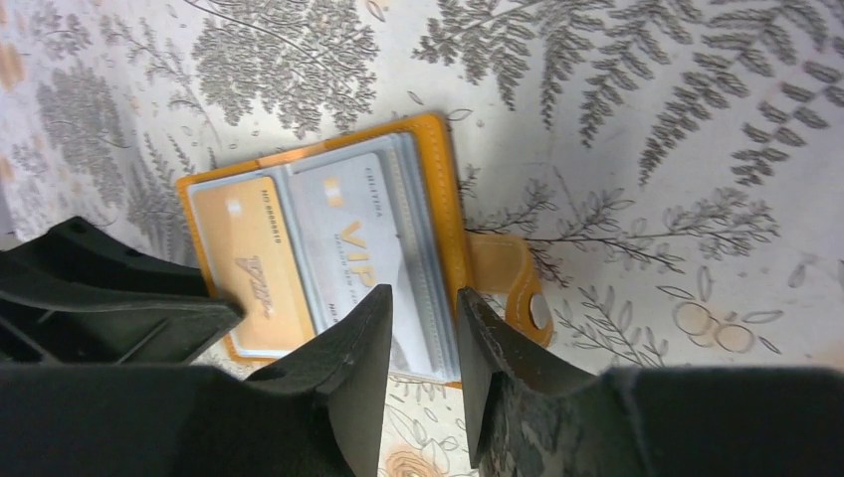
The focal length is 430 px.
The gold card at pixel (238, 216) lies ahead of the gripper tips, along the gripper axis, by 0.056m.
Relative to my fingers, the gold card at pixel (238, 216) is on my left.
